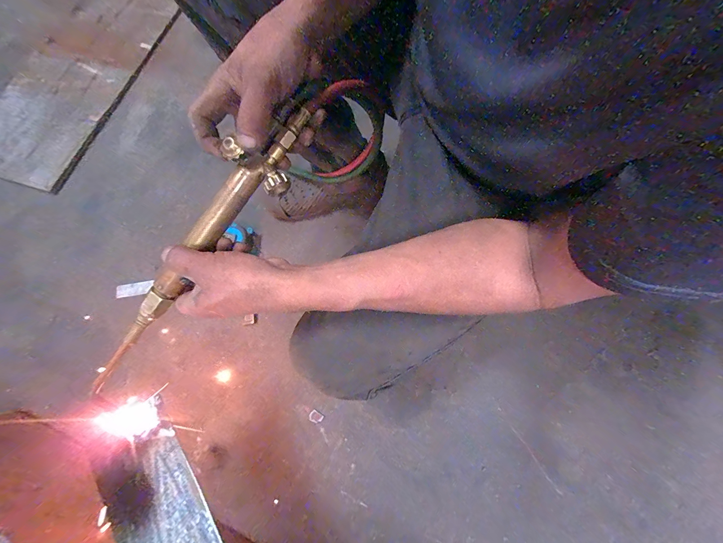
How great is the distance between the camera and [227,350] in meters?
0.603

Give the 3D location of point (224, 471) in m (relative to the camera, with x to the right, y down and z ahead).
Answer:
(-0.244, 0.356, 0.543)

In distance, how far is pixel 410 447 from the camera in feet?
1.781

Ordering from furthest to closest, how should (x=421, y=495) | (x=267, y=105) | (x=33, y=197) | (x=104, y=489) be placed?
1. (x=33, y=197)
2. (x=421, y=495)
3. (x=104, y=489)
4. (x=267, y=105)

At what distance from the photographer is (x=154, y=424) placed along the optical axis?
1.251ft

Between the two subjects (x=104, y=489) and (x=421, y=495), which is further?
(x=421, y=495)

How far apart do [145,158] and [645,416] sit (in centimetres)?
122.4

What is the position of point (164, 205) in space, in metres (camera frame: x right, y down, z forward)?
(-0.473, -0.158, 0.729)

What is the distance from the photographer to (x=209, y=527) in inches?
13.52

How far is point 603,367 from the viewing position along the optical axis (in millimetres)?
573

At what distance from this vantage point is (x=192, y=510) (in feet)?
1.148

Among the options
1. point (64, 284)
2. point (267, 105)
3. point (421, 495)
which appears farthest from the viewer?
point (64, 284)

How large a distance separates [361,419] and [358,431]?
0.021m

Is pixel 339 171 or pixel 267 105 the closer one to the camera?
pixel 267 105

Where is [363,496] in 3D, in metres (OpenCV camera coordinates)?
(0.003, 0.387, 0.525)

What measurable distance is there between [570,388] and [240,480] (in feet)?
2.055

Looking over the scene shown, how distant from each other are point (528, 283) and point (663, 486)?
1.915ft

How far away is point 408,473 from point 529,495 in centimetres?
21.1

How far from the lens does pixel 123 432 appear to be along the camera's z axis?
0.375 metres

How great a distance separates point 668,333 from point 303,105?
72.0 cm

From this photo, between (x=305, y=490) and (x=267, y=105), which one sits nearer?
(x=267, y=105)

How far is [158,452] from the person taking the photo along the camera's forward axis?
37.0cm

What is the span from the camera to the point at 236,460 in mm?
550
